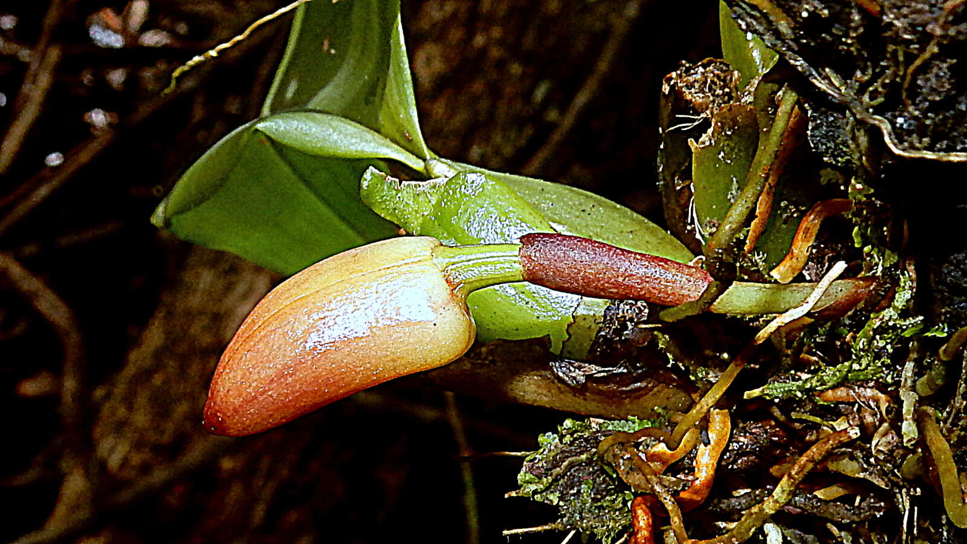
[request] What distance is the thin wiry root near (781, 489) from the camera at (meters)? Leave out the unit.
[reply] 0.104
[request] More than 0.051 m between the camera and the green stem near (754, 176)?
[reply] Yes.
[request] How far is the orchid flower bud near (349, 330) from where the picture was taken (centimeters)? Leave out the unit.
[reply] 9.4
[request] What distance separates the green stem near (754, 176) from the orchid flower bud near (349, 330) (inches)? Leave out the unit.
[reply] 1.6
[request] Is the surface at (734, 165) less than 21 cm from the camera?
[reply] Yes.
